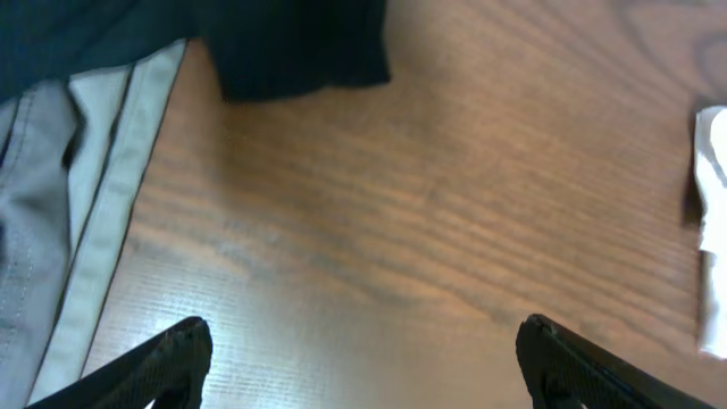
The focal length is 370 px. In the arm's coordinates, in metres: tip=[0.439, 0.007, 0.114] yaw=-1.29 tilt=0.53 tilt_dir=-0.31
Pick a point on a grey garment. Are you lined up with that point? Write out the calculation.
Grey garment: pixel (39, 134)
Spot straight below the gripper: (298, 259)
Error right in the image ~ -0.110 m
Error up in the image ~ 0.061 m
Image right, in the arm's axes = (cos(yaw), sin(yaw)) = (cos(-1.29), sin(-1.29)) = (0.277, -0.961)
Image up, in the arm's axes = (-sin(yaw), cos(yaw)) = (0.961, 0.277)
Move = error right * image right + error up * image up = -0.110 * (0.277, -0.961) + 0.061 * (0.961, 0.277) = (0.028, 0.123) m
New position = tip + move = (0.439, 0.007) + (0.028, 0.123) = (0.467, 0.130) m
Distance to move = sqrt(0.028**2 + 0.123**2) = 0.126 m
Lined up (within 0.02 m)? 0.126 >= 0.02, so no
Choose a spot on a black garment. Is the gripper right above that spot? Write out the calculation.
Black garment: pixel (291, 46)
Spot straight below the gripper: (298, 259)
Error right in the image ~ -0.008 m
Error up in the image ~ 0.110 m
Image right, in the arm's axes = (cos(yaw), sin(yaw)) = (cos(-1.29), sin(-1.29)) = (0.277, -0.961)
Image up, in the arm's axes = (-sin(yaw), cos(yaw)) = (0.961, 0.277)
Move = error right * image right + error up * image up = -0.008 * (0.277, -0.961) + 0.110 * (0.961, 0.277) = (0.103, 0.038) m
New position = tip + move = (0.439, 0.007) + (0.103, 0.038) = (0.542, 0.045) m
Distance to move = sqrt(0.103**2 + 0.038**2) = 0.110 m
Lined up (within 0.02 m)? 0.110 >= 0.02, so no
